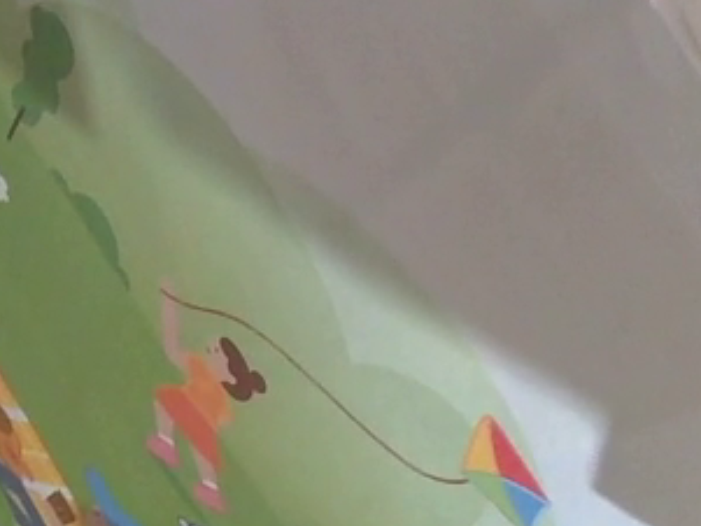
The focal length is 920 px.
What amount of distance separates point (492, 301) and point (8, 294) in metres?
0.137

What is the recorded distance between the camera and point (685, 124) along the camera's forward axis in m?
0.084

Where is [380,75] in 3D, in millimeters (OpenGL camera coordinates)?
(3, 22, -110)

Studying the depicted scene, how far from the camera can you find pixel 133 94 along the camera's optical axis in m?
0.144

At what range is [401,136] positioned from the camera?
0.365ft

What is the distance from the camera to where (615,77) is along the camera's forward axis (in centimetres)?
8.8

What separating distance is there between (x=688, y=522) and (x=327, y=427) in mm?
60

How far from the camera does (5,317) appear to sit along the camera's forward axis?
0.215m

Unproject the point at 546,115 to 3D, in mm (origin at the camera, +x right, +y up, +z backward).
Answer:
(20, 15, -96)

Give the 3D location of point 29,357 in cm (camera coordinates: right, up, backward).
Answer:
(-7.7, -2.3, -21.6)

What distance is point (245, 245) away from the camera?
0.140 metres

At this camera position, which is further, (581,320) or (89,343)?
(89,343)

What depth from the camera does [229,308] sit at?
150mm

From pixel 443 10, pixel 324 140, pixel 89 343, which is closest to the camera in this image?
pixel 443 10

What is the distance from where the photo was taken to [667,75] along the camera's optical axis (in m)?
0.084

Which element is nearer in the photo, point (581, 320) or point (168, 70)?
point (581, 320)

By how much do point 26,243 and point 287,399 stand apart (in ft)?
0.249

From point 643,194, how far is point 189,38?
69mm

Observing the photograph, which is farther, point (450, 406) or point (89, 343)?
point (89, 343)

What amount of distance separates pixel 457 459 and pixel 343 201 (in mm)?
39

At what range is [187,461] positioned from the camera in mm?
181

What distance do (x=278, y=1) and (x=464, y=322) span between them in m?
0.046

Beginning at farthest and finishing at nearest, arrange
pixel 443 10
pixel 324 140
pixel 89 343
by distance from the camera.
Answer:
1. pixel 89 343
2. pixel 324 140
3. pixel 443 10
